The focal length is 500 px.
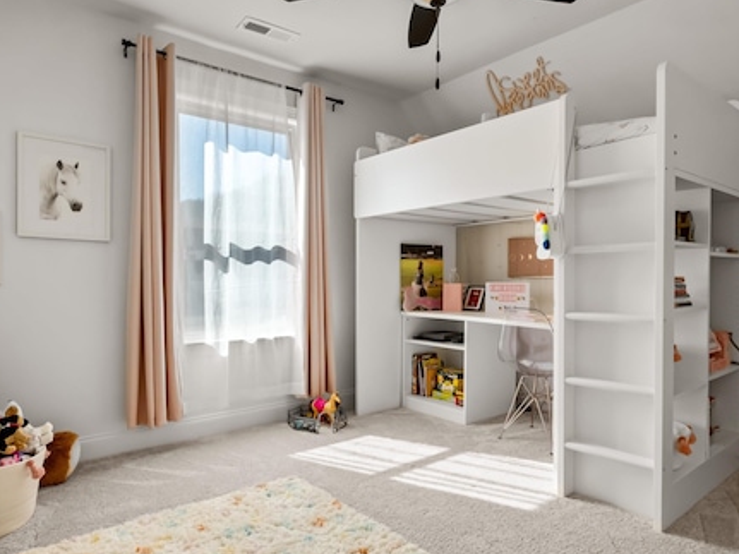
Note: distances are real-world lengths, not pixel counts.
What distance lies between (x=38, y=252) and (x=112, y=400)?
97 cm

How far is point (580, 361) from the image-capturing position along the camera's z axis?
2.61 metres

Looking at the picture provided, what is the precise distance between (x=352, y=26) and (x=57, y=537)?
310 centimetres

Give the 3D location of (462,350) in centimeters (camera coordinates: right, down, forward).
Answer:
(72, 58, 405)

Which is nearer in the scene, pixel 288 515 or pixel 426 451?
pixel 288 515

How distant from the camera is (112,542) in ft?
6.59

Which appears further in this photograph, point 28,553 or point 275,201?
point 275,201

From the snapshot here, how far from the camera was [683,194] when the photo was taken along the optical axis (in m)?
2.75

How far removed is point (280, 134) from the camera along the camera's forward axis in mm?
3620

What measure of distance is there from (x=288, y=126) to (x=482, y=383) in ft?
7.85

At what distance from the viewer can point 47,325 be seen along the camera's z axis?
9.03ft

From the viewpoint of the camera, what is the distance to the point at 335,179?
4.06m

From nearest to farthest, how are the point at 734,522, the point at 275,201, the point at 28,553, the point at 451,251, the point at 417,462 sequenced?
the point at 28,553
the point at 734,522
the point at 417,462
the point at 275,201
the point at 451,251

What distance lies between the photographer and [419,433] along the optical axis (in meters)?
3.52

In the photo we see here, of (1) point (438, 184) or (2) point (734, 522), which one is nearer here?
(2) point (734, 522)

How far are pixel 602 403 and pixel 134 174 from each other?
288 cm

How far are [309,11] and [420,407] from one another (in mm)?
2954

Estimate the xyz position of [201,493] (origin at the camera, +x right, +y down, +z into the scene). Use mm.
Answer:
(-847, 1080, 2506)

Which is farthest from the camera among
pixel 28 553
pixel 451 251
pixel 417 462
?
pixel 451 251

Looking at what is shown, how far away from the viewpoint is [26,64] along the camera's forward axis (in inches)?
105

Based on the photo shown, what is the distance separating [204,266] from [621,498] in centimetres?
264

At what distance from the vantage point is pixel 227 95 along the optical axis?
11.0ft

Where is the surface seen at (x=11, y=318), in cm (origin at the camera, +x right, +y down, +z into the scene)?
(-195, 22, 263)
